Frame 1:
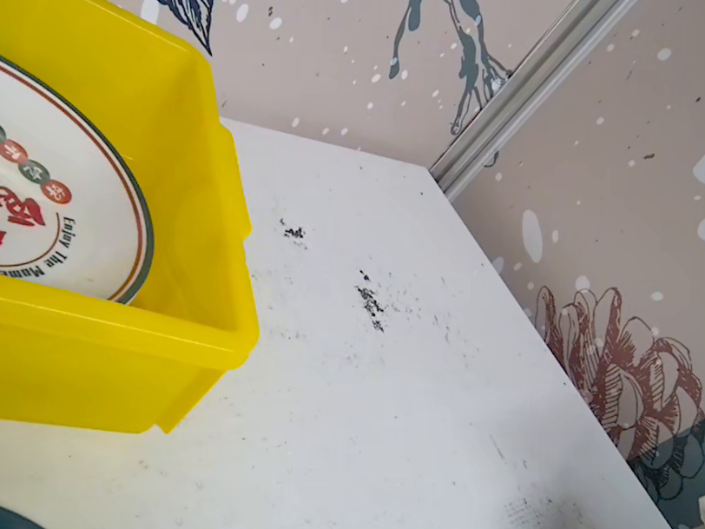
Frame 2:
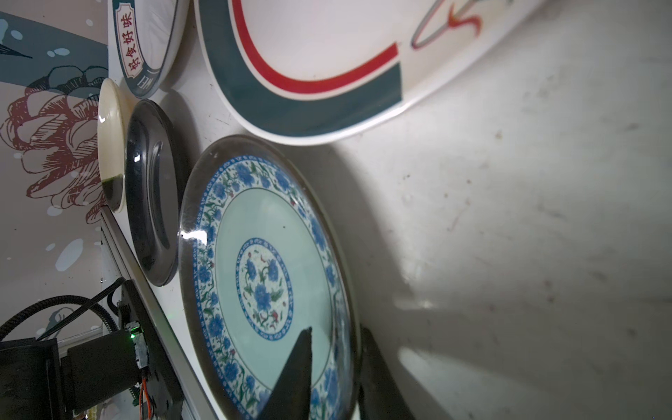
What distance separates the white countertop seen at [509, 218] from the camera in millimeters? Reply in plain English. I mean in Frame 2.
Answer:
From the lens, the white countertop seen at [509, 218] is about 61 mm away.
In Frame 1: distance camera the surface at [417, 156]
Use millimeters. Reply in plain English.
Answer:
The z-distance from the camera to the surface at [417, 156] is 843 mm.
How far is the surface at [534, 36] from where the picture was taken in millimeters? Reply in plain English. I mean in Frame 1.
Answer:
The surface at [534, 36] is at a depth of 776 mm.
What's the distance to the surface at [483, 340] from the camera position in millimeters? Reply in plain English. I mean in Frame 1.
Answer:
Relative to the camera, the surface at [483, 340] sits at a depth of 624 mm.
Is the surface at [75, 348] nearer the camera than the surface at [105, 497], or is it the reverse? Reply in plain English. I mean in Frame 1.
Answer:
Weighing the surface at [75, 348] against the surface at [105, 497] for camera distance, the nearer is the surface at [75, 348].
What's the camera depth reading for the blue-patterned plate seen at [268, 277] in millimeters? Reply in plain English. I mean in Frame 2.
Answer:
Looking through the camera, the blue-patterned plate seen at [268, 277] is about 126 mm away.
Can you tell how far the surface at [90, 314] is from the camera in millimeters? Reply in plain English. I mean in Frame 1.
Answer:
From the lens, the surface at [90, 314] is about 213 mm away.
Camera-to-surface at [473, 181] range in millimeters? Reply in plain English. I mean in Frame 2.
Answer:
The camera sees the surface at [473, 181] at a depth of 65 mm.
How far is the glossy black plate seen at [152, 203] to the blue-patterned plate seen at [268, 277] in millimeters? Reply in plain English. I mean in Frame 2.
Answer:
Going straight from the glossy black plate seen at [152, 203] to the blue-patterned plate seen at [268, 277] covers 187 mm.
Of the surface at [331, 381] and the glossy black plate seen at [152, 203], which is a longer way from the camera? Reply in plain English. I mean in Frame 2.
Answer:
Between the surface at [331, 381] and the glossy black plate seen at [152, 203], the object deeper in the scene is the glossy black plate seen at [152, 203].
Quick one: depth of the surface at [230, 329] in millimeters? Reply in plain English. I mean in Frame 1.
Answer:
The range from the camera to the surface at [230, 329] is 260 mm.
